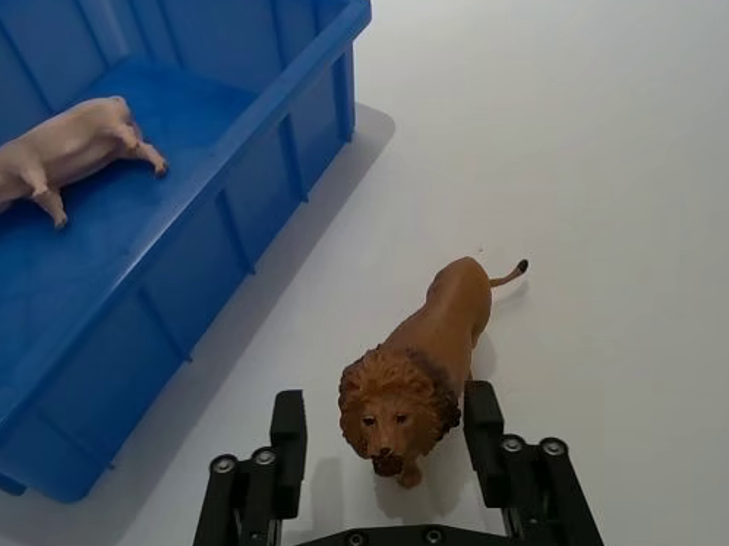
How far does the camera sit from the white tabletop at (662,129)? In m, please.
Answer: 0.303
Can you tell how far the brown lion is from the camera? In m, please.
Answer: 0.170
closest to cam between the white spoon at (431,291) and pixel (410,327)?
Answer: can't see any white spoon
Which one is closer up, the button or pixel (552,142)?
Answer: no button in view
